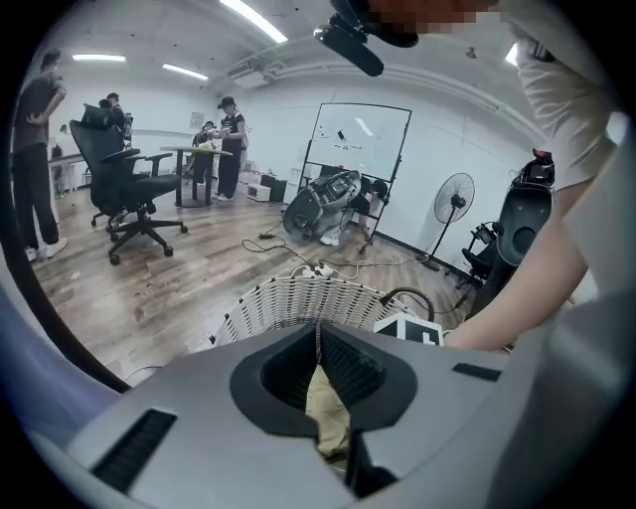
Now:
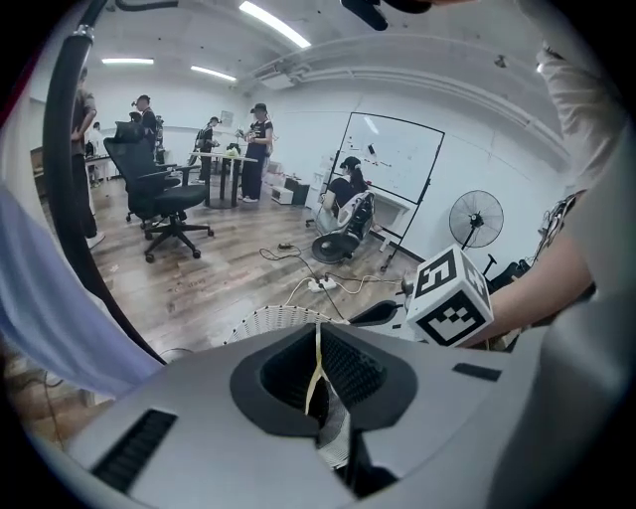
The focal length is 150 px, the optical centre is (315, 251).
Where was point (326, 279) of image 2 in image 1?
[321, 266]
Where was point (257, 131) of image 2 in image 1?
[229, 127]
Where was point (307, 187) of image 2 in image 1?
[285, 182]
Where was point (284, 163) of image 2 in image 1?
[257, 162]
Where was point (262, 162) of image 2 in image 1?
[239, 156]
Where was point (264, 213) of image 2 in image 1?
[242, 209]
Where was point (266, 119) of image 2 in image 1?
[236, 112]
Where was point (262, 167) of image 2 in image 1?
[240, 161]
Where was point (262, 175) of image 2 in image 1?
[239, 171]
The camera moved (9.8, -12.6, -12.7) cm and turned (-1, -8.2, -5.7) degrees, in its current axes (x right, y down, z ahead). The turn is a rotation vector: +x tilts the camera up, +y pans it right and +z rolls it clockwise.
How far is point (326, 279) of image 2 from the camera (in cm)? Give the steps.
Same point in image 1: (321, 266)
Lens distortion: small
Without the rotation = (321, 266) rotated by (1, 8.2, 5.7) degrees = (341, 265)
Disparity in x = 341 - 326 = 15 px
Pixels from centre = 341 - 315 = 26 px
Depth = (focal length * move right - pixels from centre * move ahead) / disparity = (150 * 9.8 - 26 * (-12.7)) / 15 = (1470 - (-330.2)) / 15 = 1800.2 / 15 = 120.0 cm
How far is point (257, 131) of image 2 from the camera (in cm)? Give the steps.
Same point in image 1: (229, 127)
Lens distortion: too large to triangulate
Estimated depth ≈ 194.0 cm
